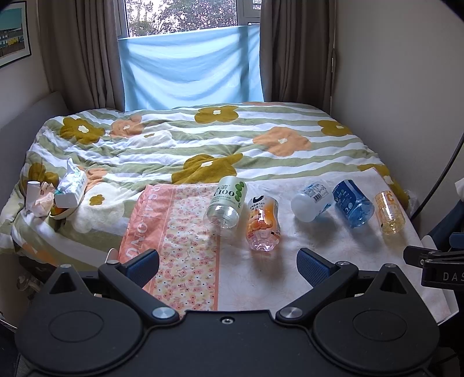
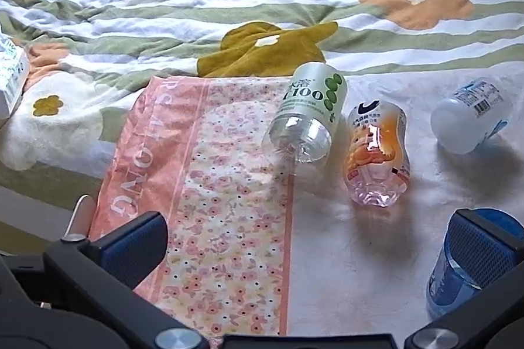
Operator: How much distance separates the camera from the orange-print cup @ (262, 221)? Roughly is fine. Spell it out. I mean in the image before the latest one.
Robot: Thirty-five centimetres
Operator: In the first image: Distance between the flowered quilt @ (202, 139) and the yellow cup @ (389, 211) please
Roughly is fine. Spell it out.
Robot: Ninety centimetres
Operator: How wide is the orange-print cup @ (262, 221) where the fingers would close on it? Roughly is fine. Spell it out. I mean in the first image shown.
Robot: Five centimetres
